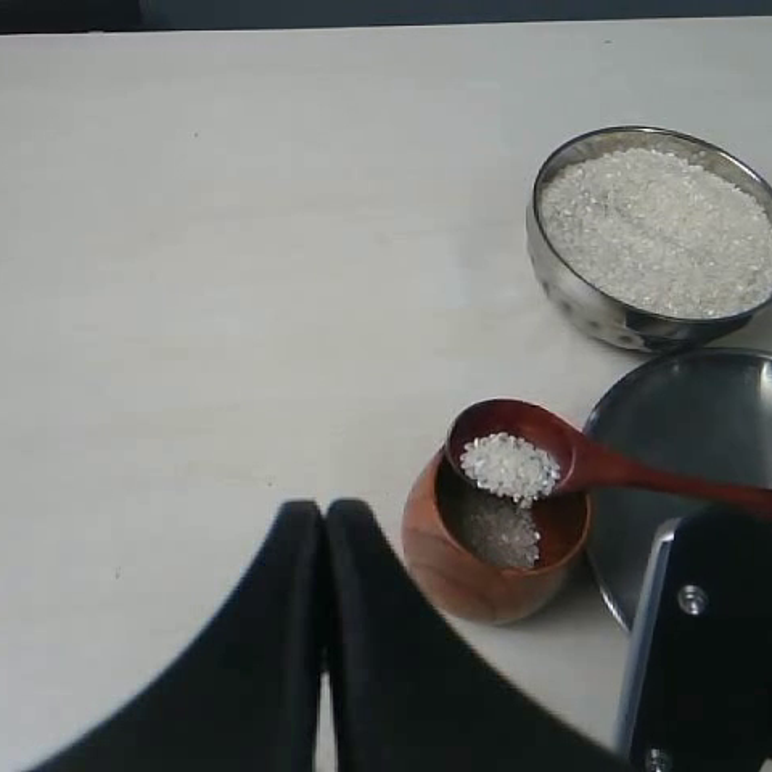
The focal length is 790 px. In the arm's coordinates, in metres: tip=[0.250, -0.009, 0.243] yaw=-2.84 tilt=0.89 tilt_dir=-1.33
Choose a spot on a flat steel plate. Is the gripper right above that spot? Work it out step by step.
Flat steel plate: pixel (711, 436)
Going straight down, the gripper lands at: (268, 727)
Gap right in the picture ≈ 0.229 m
Gap up in the picture ≈ 0.143 m
Picture right, in the arm's axes = (cos(yaw), sin(yaw)) = (cos(-2.84), sin(-2.84)) = (-0.955, -0.297)
Picture up, in the arm's axes = (-sin(yaw), cos(yaw)) = (0.297, -0.955)
Move = gap right × picture right + gap up × picture up = 0.229 × (-0.955, -0.297) + 0.143 × (0.297, -0.955) = (-0.176, -0.205) m
Goal = tip + move = (0.250, -0.009) + (-0.176, -0.205) = (0.074, -0.214) m
Length of the move = √((-0.176)² + (-0.205)²) = 0.270 m
Lined up (within 0.02 m)? 0.270 ≥ 0.02, so no
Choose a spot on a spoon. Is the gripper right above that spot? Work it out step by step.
Spoon: pixel (607, 467)
Going straight down, the gripper lands at: (268, 727)
Gap right in the picture ≈ 0.133 m
Gap up in the picture ≈ 0.092 m
Picture right, in the arm's axes = (cos(yaw), sin(yaw)) = (cos(-2.84), sin(-2.84)) = (-0.955, -0.297)
Picture up, in the arm's axes = (-sin(yaw), cos(yaw)) = (0.297, -0.955)
Move = gap right × picture right + gap up × picture up = 0.133 × (-0.955, -0.297) + 0.092 × (0.297, -0.955) = (-0.100, -0.127) m
Goal = tip + move = (0.250, -0.009) + (-0.100, -0.127) = (0.150, -0.136) m
Length of the move = √((-0.100)² + (-0.127)²) = 0.162 m
Lined up (within 0.02 m)? 0.162 ≥ 0.02, so no
